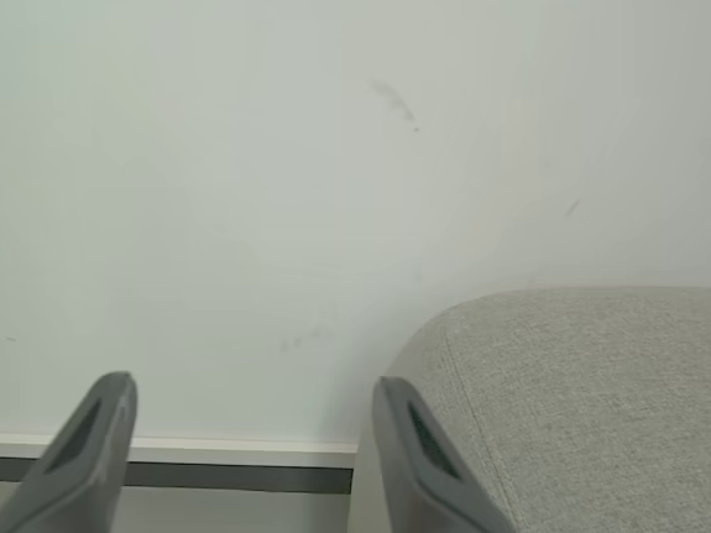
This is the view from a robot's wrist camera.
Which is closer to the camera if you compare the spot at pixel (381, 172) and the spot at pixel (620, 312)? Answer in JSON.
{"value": "spot at pixel (620, 312)"}
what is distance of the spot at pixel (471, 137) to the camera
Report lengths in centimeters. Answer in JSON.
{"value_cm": 52.0}
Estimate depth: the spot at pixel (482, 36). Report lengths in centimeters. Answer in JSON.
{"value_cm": 48.9}
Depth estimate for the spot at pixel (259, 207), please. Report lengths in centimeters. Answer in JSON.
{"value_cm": 52.6}
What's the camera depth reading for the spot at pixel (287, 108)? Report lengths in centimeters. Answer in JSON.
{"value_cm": 49.4}
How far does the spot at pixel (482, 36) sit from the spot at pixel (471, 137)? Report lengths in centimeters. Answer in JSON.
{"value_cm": 7.4}
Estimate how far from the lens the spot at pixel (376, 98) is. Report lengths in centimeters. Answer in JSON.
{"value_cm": 49.9}
